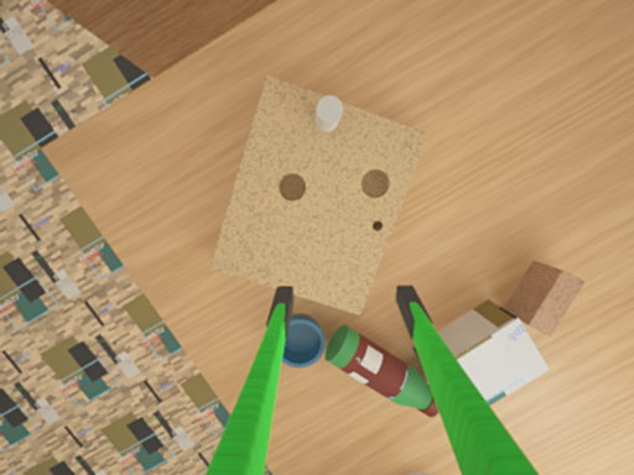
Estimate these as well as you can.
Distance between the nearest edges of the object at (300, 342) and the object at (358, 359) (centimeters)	0.6
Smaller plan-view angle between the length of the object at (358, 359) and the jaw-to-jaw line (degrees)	35
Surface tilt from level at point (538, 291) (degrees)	90
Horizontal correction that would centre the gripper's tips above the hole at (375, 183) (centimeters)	7.8
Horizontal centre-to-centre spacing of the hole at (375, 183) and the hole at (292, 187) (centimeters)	7.9
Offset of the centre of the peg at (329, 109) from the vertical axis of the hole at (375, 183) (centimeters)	7.4
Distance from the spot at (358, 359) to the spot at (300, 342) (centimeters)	6.9
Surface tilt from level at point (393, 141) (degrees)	0
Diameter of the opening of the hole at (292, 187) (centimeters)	2.6
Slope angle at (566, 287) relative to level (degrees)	0
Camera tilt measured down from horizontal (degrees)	81
